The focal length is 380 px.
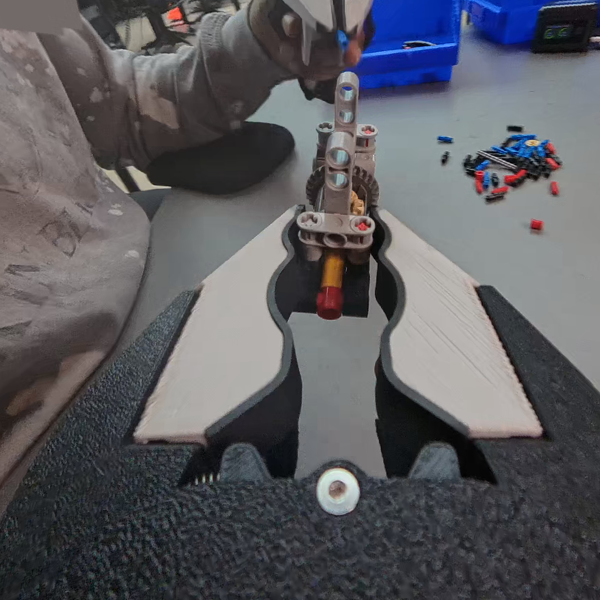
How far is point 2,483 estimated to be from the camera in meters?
0.242

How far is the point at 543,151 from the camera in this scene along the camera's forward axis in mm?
314

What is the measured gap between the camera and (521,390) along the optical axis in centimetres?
6.8

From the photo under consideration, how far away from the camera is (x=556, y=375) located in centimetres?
7.0

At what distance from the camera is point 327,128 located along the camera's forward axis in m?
0.133

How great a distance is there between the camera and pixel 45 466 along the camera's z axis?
68 mm

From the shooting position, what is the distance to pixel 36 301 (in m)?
0.252

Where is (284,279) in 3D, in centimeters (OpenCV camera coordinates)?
(-0.3, -0.7, 10.1)

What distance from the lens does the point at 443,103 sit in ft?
1.432

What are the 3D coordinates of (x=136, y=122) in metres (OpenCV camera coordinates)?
(-0.193, -0.218, 0.454)

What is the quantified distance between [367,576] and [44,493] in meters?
0.047

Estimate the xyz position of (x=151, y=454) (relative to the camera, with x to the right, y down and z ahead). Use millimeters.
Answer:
(-22, 23, 67)

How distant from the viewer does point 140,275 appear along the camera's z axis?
32.5 cm
